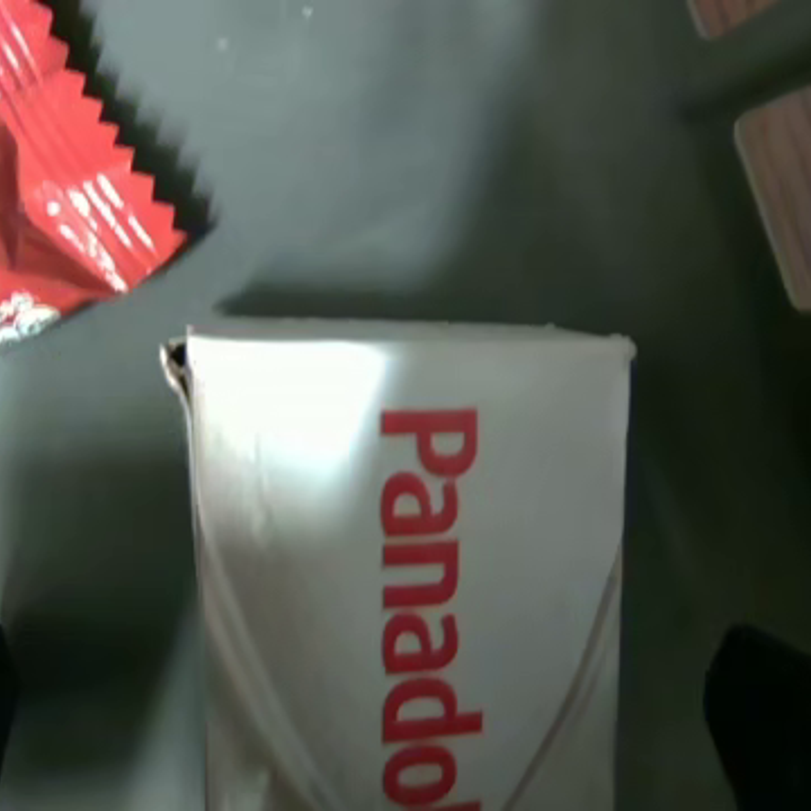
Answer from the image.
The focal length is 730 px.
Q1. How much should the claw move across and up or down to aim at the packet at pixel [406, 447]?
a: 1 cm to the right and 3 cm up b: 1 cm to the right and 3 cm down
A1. a

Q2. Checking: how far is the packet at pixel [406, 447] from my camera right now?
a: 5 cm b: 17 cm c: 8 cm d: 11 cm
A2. c

